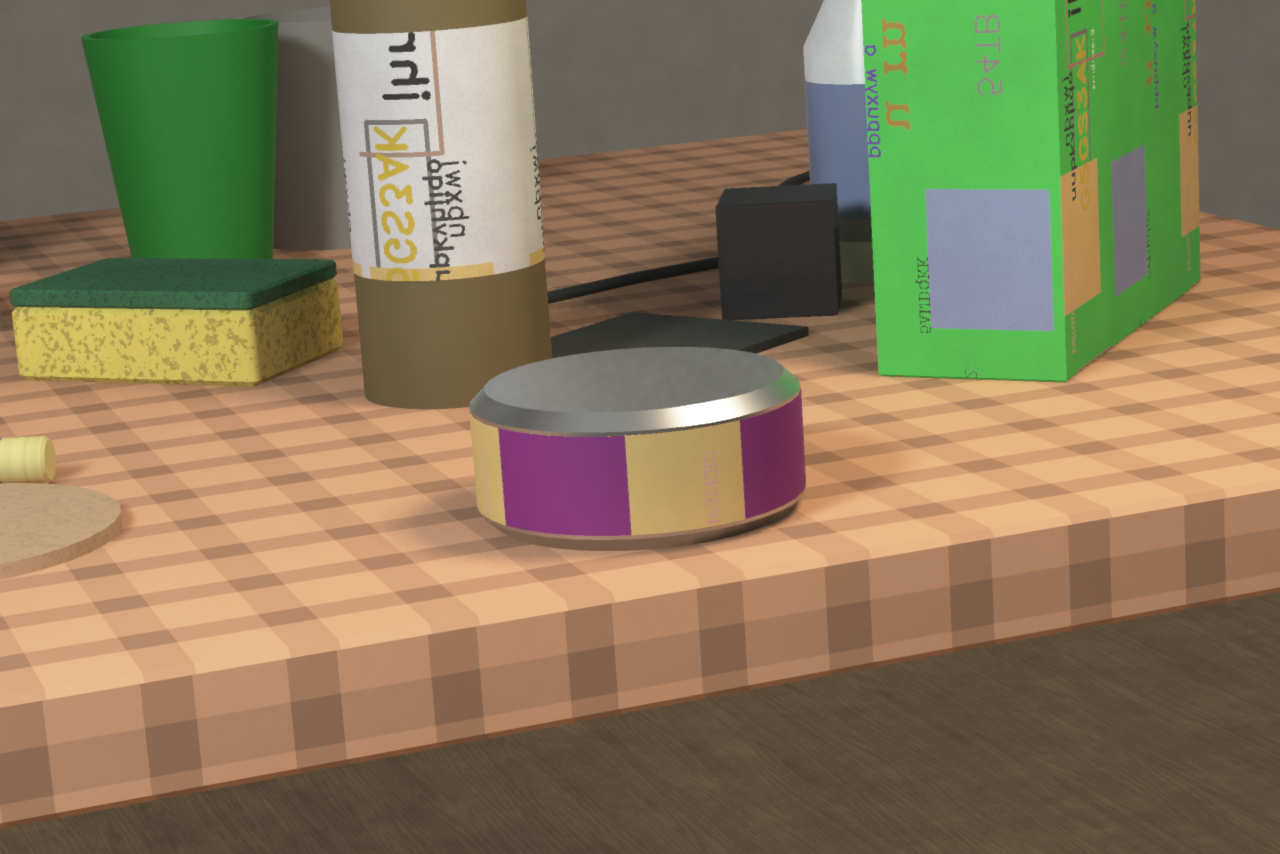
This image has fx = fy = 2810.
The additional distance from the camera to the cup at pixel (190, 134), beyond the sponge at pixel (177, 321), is 7 in.
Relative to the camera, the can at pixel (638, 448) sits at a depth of 27 in.
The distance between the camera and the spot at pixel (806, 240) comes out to 38 in.
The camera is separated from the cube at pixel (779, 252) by 38 in.
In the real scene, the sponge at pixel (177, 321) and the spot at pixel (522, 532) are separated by 10 in, point to point.
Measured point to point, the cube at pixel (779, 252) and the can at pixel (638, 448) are 12 in apart.
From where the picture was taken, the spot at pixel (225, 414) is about 34 in away.
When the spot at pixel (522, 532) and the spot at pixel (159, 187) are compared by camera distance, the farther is the spot at pixel (159, 187).
